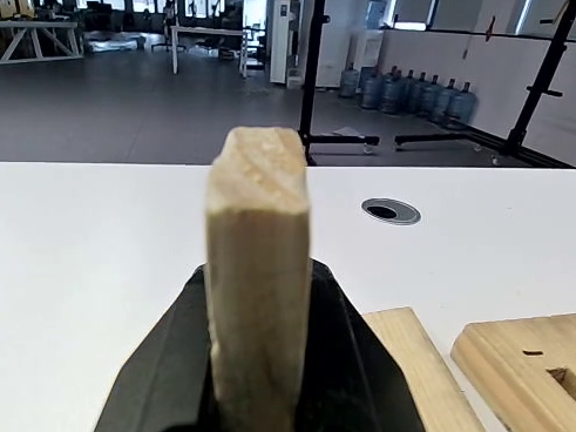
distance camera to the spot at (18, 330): 7.7 in.
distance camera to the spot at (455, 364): 8.0 in.
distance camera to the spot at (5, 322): 7.9 in.
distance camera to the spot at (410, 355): 7.1 in.
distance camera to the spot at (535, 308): 10.2 in.
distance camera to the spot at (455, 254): 12.4 in.
